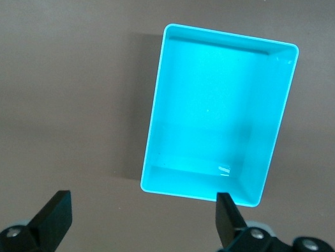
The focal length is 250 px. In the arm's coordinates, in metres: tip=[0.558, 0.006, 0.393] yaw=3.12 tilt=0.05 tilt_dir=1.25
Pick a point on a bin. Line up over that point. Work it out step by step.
Bin: at (279, 100)
Spot straight below the gripper: (158, 104)
Gap right in the image ≈ 0.227 m
Gap up in the image ≈ 0.019 m
Image right, in the arm's axes = (cos(yaw), sin(yaw)) = (cos(3.12), sin(3.12)) = (-1.000, 0.022)
Image up, in the arm's axes = (-sin(yaw), cos(yaw)) = (-0.022, -1.000)
Move = gap right · image right + gap up · image up = 0.227 · (-1.000, 0.022) + 0.019 · (-0.022, -1.000) = (-0.227, -0.014) m
New position = tip + move = (0.558, 0.006) + (-0.227, -0.014) = (0.331, -0.008) m
Distance to move = √((-0.227)² + (-0.014)²) = 0.227 m
Already lined up (within 0.02 m)? 0.227 ≥ 0.02, so no
